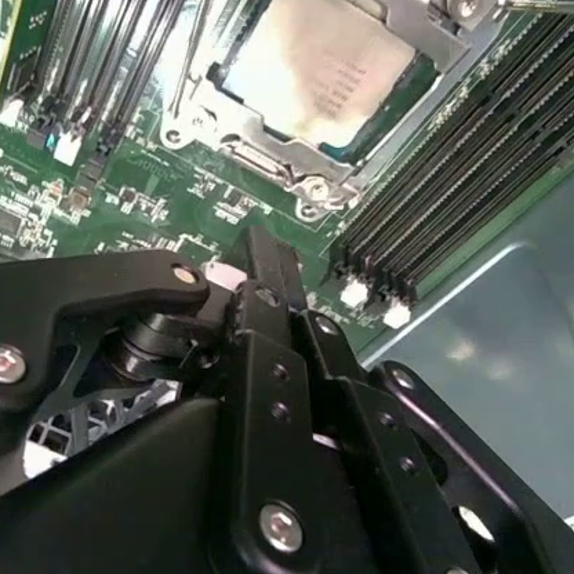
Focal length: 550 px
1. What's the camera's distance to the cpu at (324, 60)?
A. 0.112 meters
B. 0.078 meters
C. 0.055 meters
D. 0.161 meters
D
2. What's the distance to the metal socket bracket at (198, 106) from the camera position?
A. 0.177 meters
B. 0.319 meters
A
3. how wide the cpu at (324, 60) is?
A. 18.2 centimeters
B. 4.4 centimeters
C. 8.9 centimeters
B
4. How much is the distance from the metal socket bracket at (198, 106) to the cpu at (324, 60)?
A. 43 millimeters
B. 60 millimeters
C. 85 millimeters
A
